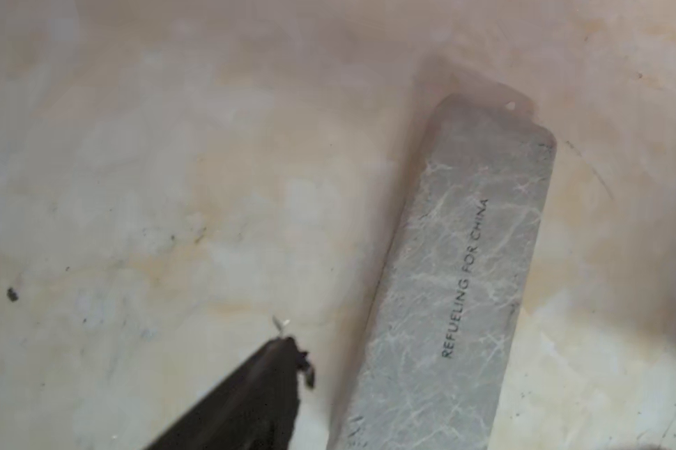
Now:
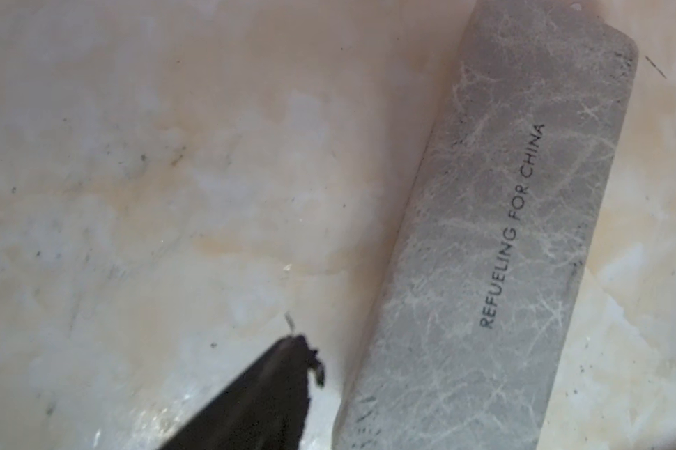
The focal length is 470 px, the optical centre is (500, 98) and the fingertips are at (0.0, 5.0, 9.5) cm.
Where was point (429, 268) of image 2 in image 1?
[403, 313]
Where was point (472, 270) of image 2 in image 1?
[436, 313]
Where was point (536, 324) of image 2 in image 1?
[484, 353]
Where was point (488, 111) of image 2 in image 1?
[446, 191]
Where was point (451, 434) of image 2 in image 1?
[420, 443]
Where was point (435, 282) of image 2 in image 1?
[408, 324]
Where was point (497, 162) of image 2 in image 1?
[453, 229]
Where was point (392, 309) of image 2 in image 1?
[375, 346]
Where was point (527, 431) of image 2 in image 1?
[479, 439]
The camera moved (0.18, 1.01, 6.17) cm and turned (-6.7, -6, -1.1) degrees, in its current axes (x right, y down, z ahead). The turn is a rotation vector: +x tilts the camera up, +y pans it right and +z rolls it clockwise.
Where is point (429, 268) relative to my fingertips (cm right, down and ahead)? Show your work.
Match in image 1: (403, 313)
Lens distortion: small
With the camera's turn undone = (403, 313) rotated by (6.7, 6, 1.1) degrees = (453, 246)
Shift in x = 453 - 429 = 24 px
Pixels from centre = 453 - 500 = -47 px
Depth = (focal length · move right - pixels from centre · move ahead) / shift = (470 · 0.18 - (-47) · 6.17) / 24 = (84.6 - (-289.99)) / 24 = 374.59 / 24 = 15.6 cm
Right of the camera ≈ -2.3 cm
Down from the camera ≈ 5.3 cm
Offset = (right, down, depth) - fingertips = (-2.3, 5.3, 15.6) - (0.0, 5.0, 9.5) = (-2.3, 0.3, 6.1) cm
Between the fingers? no
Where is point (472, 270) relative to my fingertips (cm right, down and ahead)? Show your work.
Match in image 1: (436, 313)
Lens distortion: small, but non-square pixels can throw off triangulation
Estimated depth ≈ 15.5 cm
Right of the camera ≈ -0.9 cm
Down from the camera ≈ 5.3 cm
Offset = (right, down, depth) - fingertips = (-0.9, 5.3, 15.5) - (0.0, 5.0, 9.5) = (-0.9, 0.3, 6.0) cm
Between the fingers? no
